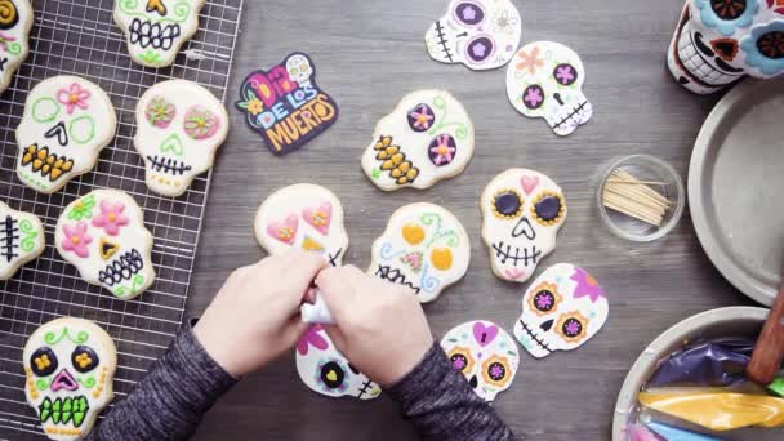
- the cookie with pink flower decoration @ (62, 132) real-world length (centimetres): 9.3
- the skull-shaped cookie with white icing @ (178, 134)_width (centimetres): 6.7
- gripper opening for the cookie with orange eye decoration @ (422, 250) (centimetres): 7.7
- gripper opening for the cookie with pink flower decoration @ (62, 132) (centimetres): 6.6
